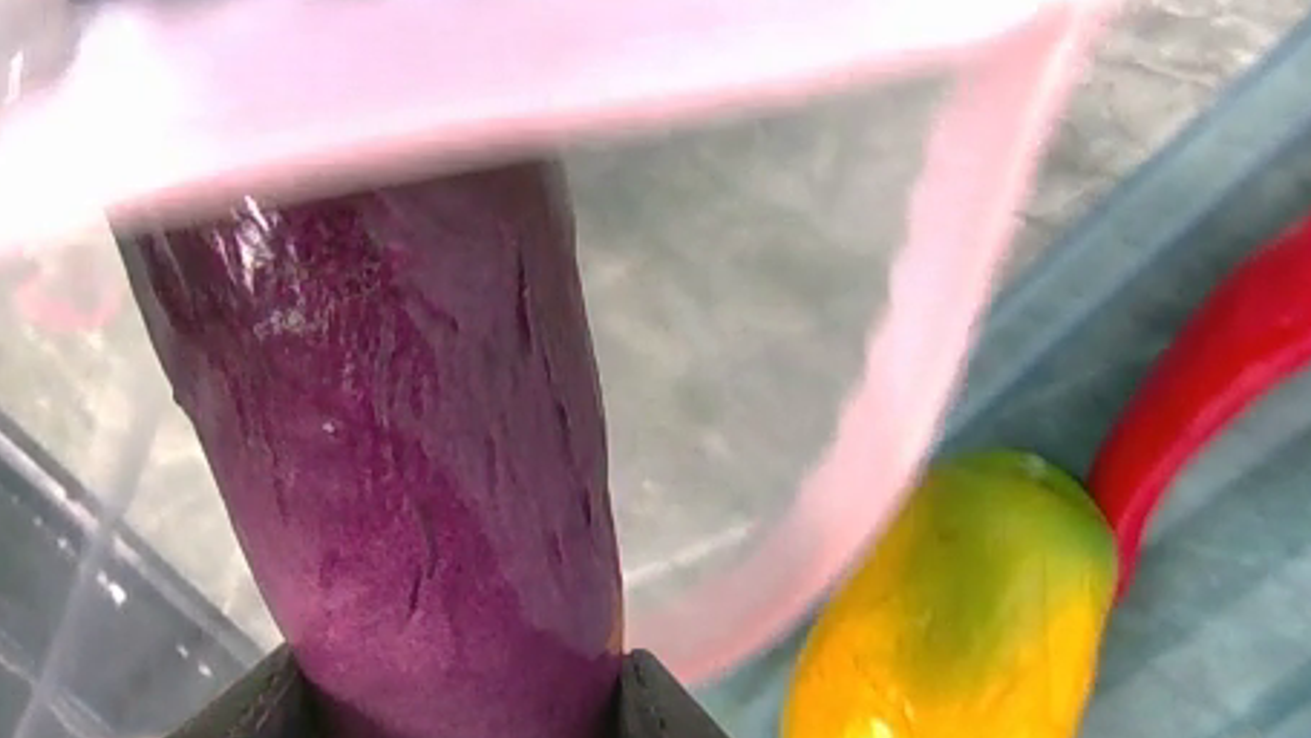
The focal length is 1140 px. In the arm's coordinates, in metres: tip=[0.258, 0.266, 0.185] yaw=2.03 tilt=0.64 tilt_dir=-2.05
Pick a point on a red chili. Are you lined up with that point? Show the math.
Red chili: pixel (1263, 332)
Where the gripper would land if lowered straight down: (465, 667)
Error right in the picture ≈ 0.105 m
Error up in the picture ≈ 0.026 m
Picture right, in the arm's axes = (cos(yaw), sin(yaw)) = (cos(2.03), sin(2.03)) = (-0.443, 0.896)
Picture up, in the arm's axes = (-sin(yaw), cos(yaw)) = (-0.896, -0.443)
Move = error right · picture right + error up · picture up = 0.105 · (-0.443, 0.896) + 0.026 · (-0.896, -0.443) = (-0.070, 0.083) m
Goal = tip + move = (0.258, 0.266) + (-0.070, 0.083) = (0.188, 0.349) m
Distance to move = √((-0.070)² + 0.083²) = 0.109 m
Lined up (within 0.02 m)? 0.109 ≥ 0.02, so no
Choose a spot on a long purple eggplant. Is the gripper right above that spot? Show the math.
Long purple eggplant: pixel (399, 477)
Where the gripper would land if lowered straight down: (465, 667)
Error right in the picture ≈ 0.008 m (measured in the arm's xy plane; from this camera angle, the point appears left of the landing spot)
Error up in the picture ≈ 0.037 m
Picture right, in the arm's axes = (cos(yaw), sin(yaw)) = (cos(2.03), sin(2.03)) = (-0.443, 0.896)
Picture up, in the arm's axes = (-sin(yaw), cos(yaw)) = (-0.896, -0.443)
Move = error right · picture right + error up · picture up = 0.008 · (-0.443, 0.896) + 0.037 · (-0.896, -0.443) = (-0.037, -0.009) m
Goal = tip + move = (0.258, 0.266) + (-0.037, -0.009) = (0.221, 0.257) m
Distance to move = √((-0.037)² + (-0.009)²) = 0.038 m
Lined up (within 0.02 m)? 0.038 ≥ 0.02, so no
